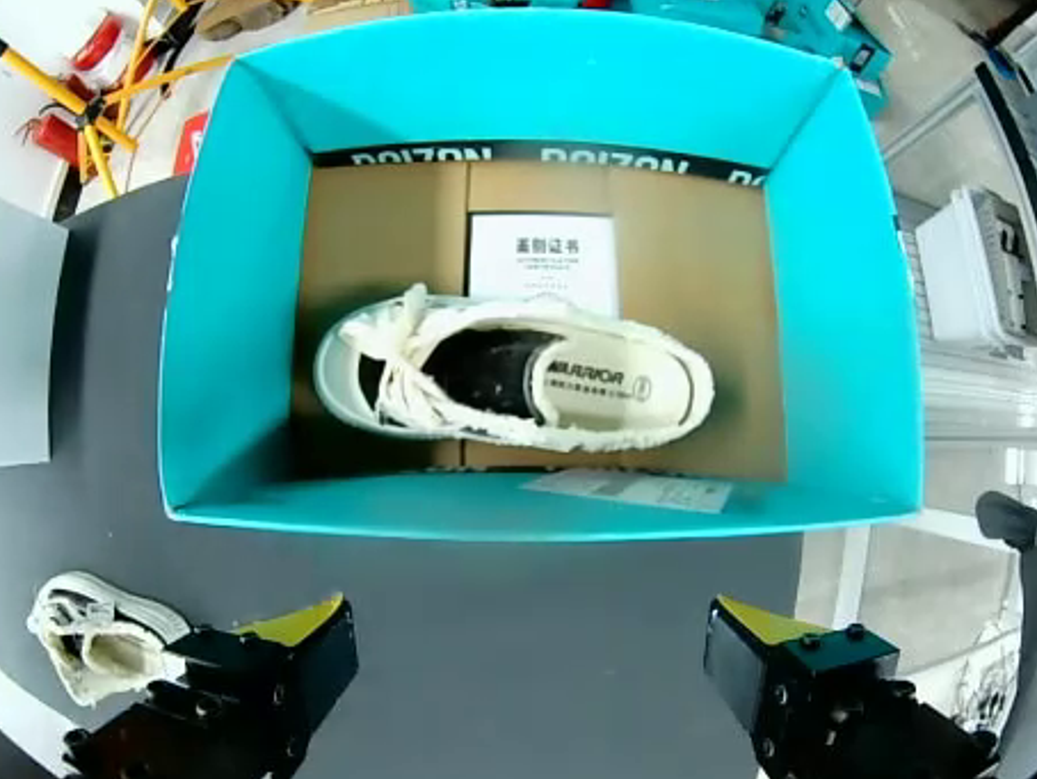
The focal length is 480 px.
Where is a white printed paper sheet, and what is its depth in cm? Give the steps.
Location: (542, 259)
Endpoints: (469, 259), (615, 266)
Size in the image = √((615 - 469)² + (266 - 259)²) = 146 px
True size ≈ 11.1 cm
Depth = focal length × true size / size in the image = 480 × 11.1 / 146 = 36.5 cm
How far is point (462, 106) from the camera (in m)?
0.28
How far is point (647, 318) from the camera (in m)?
0.35
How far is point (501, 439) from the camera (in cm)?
24.8
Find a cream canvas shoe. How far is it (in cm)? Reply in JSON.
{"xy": [400, 364], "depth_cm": 26.1}
